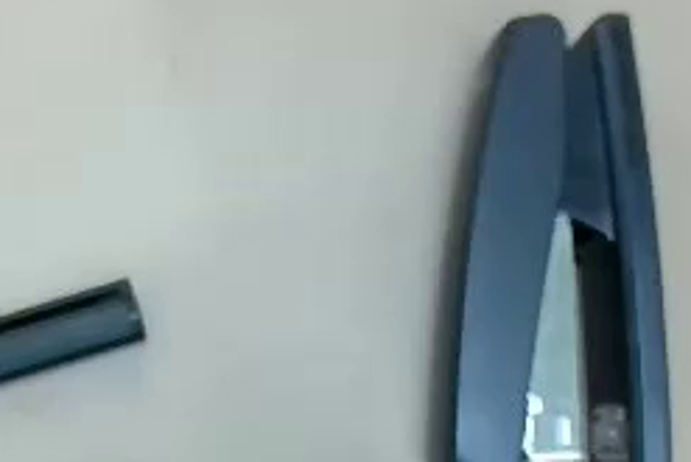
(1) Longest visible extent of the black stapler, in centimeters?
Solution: 10.7 cm
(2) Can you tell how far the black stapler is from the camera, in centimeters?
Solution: 24.0 cm
